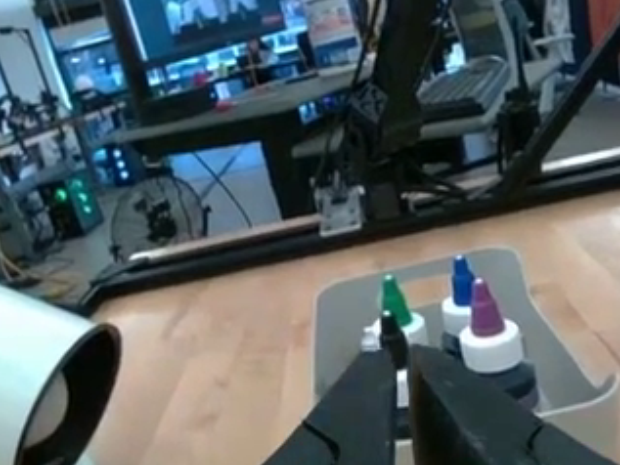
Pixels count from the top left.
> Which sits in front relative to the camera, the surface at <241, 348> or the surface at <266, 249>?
surface at <241, 348>
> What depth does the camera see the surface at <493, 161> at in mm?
971
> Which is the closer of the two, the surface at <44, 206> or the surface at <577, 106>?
surface at <577, 106>
